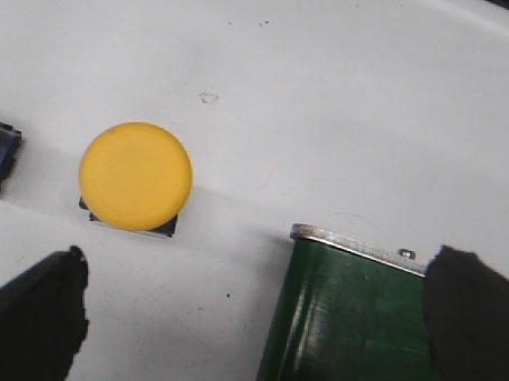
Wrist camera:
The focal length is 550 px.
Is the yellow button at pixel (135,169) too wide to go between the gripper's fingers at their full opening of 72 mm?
No
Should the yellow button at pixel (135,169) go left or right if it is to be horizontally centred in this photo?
Right
